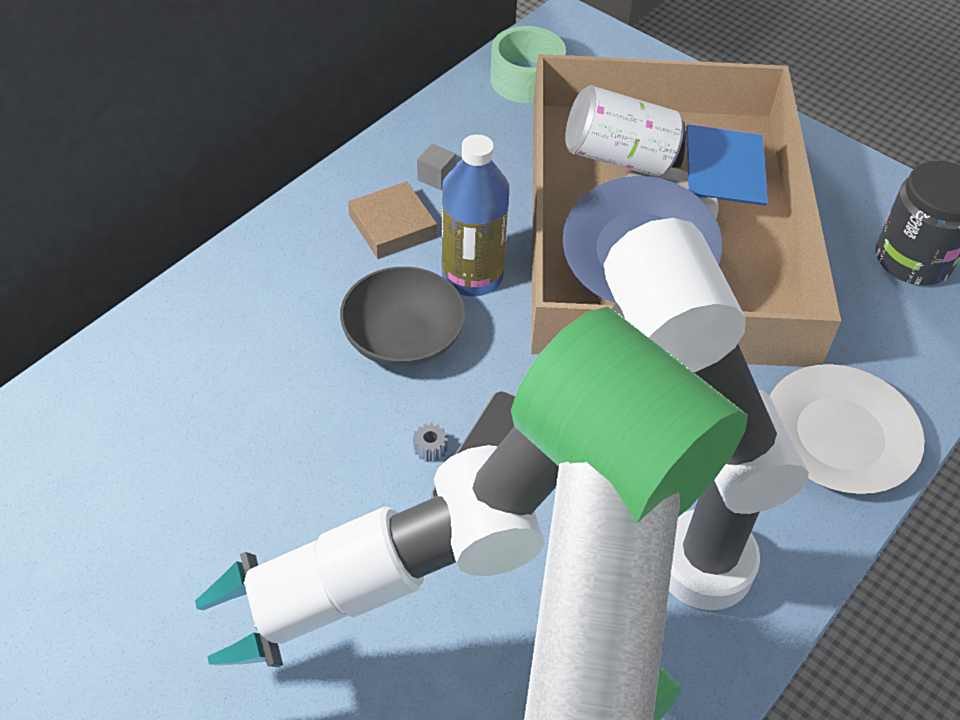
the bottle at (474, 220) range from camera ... 1.15 m.
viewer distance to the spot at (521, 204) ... 1.32 m.
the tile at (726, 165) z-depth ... 1.28 m.
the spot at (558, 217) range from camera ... 1.31 m.
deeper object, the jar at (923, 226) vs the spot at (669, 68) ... The spot at (669, 68).
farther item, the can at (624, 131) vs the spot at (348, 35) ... The spot at (348, 35).
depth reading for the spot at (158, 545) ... 1.04 m.
